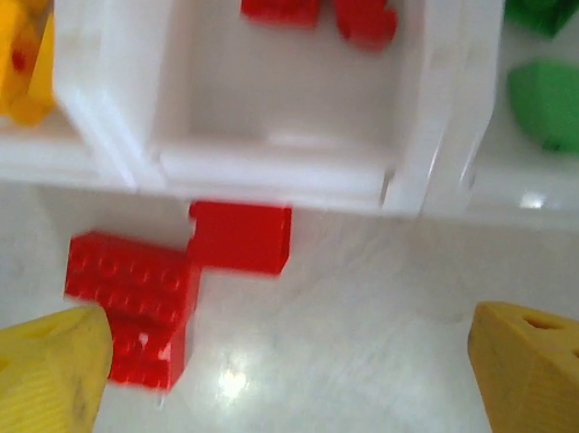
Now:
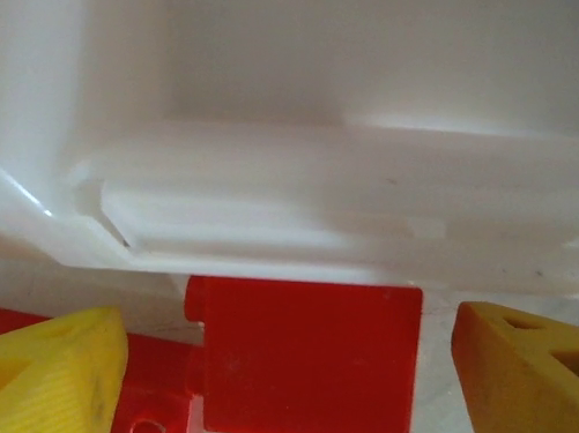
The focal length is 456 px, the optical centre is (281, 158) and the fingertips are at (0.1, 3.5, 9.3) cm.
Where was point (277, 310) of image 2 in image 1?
[226, 215]
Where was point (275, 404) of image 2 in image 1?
[225, 259]
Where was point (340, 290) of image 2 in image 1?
[257, 208]
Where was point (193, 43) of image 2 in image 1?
[200, 101]
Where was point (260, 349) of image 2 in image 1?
[219, 233]
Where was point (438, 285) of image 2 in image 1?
[300, 206]
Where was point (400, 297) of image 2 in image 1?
[277, 212]
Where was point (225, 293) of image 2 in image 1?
[204, 207]
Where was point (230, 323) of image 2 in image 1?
[206, 221]
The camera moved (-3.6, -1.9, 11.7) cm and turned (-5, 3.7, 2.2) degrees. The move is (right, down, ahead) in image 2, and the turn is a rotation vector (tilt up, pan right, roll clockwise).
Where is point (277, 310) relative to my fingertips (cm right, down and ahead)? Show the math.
Same point in image 1: (226, 215)
Lens distortion: small
Without the rotation = (226, 215) rotated by (5, -3.7, -2.2) degrees = (198, 178)
Disparity in y = 178 - 310 = -132 px
Pixels from centre = 178 - 158 = 20 px
Depth = (focal length * move down - pixels from centre * move ahead) / disparity = (456 * (-1.9) - 20 * 11.7) / (-132) = (-866.4 - 234) / (-132) = -1100.4 / (-132) = 8.3 cm
Right of the camera = (x - centre x) * depth / focal length = (277 - 281) * 8.3 / 456 = -0.1 cm
Down from the camera = (y - centre y) * depth / focal length = (310 - 158) * 8.3 / 456 = 2.8 cm
From the fingertips = (right, down, depth) - fingertips = (-0.1, 2.8, 8.3) - (0.1, 3.5, 9.3) = (-0.2, -0.7, -1.0) cm
Between the fingers? maybe
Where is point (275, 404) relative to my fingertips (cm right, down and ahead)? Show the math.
Same point in image 1: (225, 259)
Lens distortion: small
Without the rotation = (225, 259) rotated by (5, -3.7, -2.2) degrees = (199, 221)
Disparity in y = 221 - 404 = -183 px
Pixels from centre = 221 - 158 = 63 px
Depth = (focal length * move down - pixels from centre * move ahead) / disparity = (456 * (-1.9) - 63 * 11.7) / (-183) = (-866.4 - 737.1) / (-183) = -1603.5 / (-183) = 8.8 cm
Right of the camera = (x - centre x) * depth / focal length = (275 - 281) * 8.8 / 456 = -0.1 cm
Down from the camera = (y - centre y) * depth / focal length = (404 - 158) * 8.8 / 456 = 4.7 cm
From the fingertips = (right, down, depth) - fingertips = (-0.1, 4.7, 8.8) - (0.1, 3.5, 9.3) = (-0.2, 1.2, -0.5) cm
Between the fingers? yes
